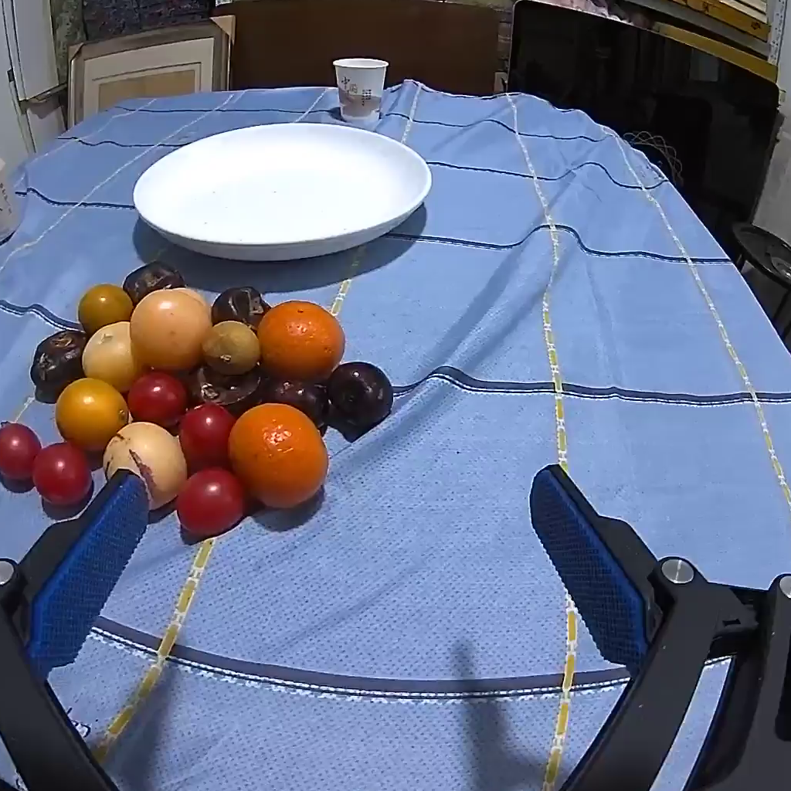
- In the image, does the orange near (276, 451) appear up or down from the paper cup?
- down
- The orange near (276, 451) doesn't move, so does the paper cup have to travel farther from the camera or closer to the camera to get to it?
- closer
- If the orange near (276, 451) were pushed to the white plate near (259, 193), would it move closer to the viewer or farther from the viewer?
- farther
